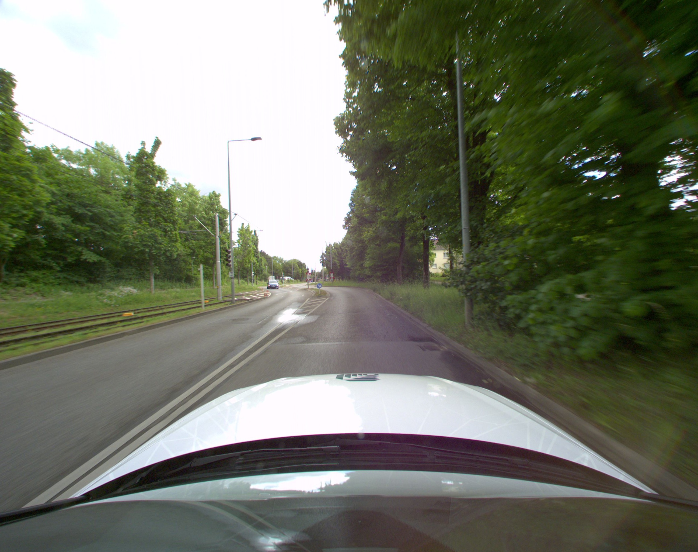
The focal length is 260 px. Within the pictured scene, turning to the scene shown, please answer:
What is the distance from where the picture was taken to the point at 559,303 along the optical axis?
365 centimetres

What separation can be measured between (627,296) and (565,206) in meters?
1.35

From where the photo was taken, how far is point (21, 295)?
1611cm

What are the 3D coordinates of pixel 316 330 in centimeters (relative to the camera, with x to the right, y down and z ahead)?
(-105, 154, 734)

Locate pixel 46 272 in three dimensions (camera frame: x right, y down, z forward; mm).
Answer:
(-21683, -111, 18402)

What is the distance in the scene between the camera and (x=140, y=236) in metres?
19.9

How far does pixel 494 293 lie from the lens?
5.57 metres

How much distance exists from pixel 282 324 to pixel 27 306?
14386 mm

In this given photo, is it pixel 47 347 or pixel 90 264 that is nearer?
pixel 47 347

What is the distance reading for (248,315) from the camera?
35.7ft

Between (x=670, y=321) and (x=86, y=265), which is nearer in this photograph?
(x=670, y=321)

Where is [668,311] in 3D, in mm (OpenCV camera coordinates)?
(3780, 438, 3136)

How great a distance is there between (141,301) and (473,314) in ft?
73.7

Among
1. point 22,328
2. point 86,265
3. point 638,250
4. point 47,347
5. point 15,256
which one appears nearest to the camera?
point 638,250

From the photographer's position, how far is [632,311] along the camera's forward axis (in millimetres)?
3522

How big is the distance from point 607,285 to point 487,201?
16.7 ft

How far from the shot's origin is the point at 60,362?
4.88 metres

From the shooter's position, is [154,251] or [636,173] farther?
[154,251]

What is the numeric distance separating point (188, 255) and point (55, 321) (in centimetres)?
2446

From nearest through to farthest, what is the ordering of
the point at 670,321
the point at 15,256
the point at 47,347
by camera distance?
the point at 670,321
the point at 47,347
the point at 15,256

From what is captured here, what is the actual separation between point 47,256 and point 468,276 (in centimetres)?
2787

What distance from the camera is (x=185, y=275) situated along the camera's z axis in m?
33.2

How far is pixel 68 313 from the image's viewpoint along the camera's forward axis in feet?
45.6
